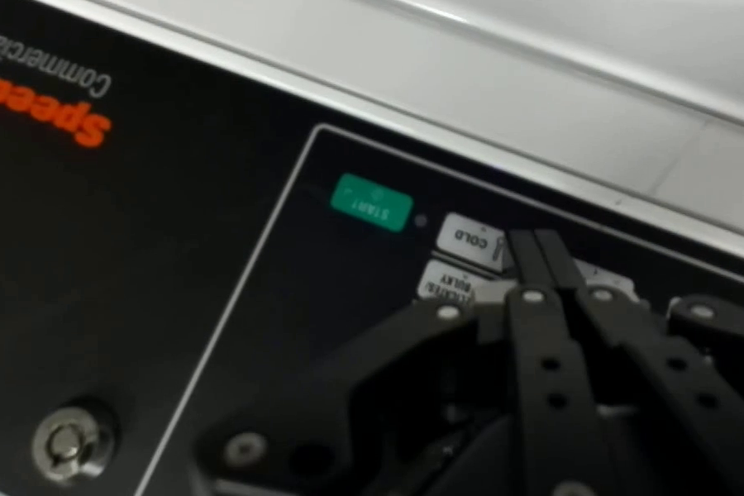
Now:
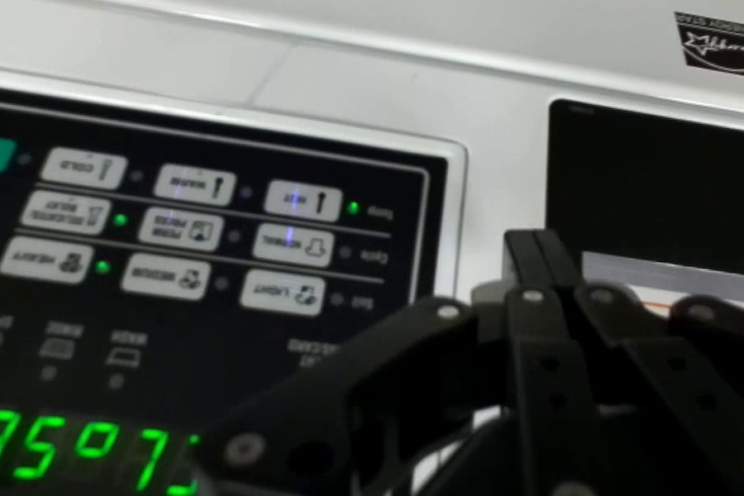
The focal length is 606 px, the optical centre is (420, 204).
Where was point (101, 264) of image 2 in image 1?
hidden
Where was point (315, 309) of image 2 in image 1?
hidden
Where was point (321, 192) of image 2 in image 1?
hidden
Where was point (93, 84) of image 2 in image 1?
[487, 141]
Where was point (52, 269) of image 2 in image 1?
hidden
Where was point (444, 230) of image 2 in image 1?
out of view
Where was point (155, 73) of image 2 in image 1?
[548, 138]
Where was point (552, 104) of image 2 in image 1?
out of view
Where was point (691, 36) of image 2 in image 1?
out of view
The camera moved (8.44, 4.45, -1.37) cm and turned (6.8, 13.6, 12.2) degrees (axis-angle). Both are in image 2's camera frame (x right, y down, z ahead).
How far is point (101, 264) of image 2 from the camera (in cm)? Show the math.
Match in image 1: hidden, so can't triangulate
Depth by eye ≈ 17.5 cm
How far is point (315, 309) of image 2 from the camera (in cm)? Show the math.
Match in image 1: hidden, so can't triangulate
Depth by eye ≈ 17.7 cm
